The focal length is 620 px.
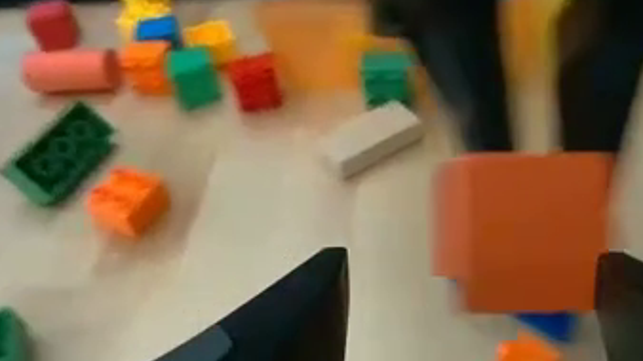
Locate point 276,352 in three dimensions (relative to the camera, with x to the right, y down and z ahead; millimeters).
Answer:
(-5, 19, 70)

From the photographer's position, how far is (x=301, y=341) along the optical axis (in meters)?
0.077

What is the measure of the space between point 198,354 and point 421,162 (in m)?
0.310

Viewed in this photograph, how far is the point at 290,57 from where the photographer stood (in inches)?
16.66

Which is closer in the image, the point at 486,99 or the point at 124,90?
the point at 486,99

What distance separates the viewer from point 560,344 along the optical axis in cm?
27.1

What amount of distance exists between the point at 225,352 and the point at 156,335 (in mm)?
262

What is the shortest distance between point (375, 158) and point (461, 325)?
0.123m

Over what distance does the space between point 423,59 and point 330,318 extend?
0.318 ft

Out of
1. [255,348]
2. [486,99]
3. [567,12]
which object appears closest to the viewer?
[255,348]

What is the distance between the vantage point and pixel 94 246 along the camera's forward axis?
366 millimetres

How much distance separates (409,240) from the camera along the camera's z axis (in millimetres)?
329

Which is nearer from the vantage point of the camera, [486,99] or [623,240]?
[486,99]

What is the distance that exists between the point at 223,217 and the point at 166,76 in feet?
0.460

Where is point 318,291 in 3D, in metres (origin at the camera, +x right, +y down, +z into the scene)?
(0.000, 0.015, 0.086)

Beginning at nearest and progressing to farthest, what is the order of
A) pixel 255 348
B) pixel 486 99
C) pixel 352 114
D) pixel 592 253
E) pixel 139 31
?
pixel 255 348 < pixel 592 253 < pixel 486 99 < pixel 352 114 < pixel 139 31

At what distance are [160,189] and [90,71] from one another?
0.144 metres

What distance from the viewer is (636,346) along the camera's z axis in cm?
8.4

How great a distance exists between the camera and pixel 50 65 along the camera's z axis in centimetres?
46.5

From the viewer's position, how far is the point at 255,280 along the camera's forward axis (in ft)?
1.077

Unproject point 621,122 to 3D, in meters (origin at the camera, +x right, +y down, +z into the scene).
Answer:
(0.067, -0.013, 0.130)

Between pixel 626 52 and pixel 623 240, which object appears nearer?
pixel 626 52

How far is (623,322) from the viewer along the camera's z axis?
8.8 centimetres
